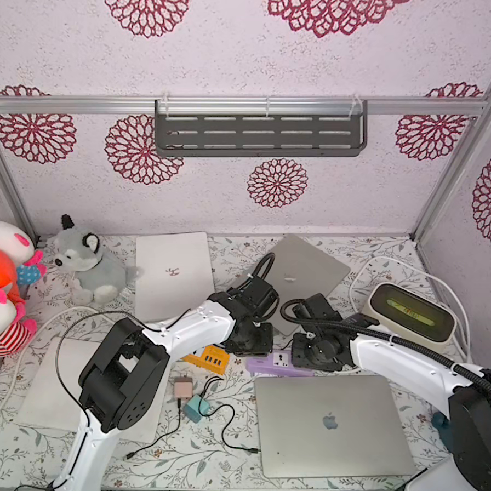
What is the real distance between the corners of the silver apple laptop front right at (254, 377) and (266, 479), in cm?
21.6
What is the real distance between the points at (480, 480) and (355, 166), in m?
0.83
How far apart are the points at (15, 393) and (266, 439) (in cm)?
56.9
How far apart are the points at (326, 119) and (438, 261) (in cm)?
55.4
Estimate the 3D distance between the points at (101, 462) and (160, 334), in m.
0.22
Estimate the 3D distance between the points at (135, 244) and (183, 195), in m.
0.20
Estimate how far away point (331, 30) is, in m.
0.84
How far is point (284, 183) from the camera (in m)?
1.15
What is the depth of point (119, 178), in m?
1.12
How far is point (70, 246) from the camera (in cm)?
94.3
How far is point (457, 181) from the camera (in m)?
1.09
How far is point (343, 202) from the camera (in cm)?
119.6
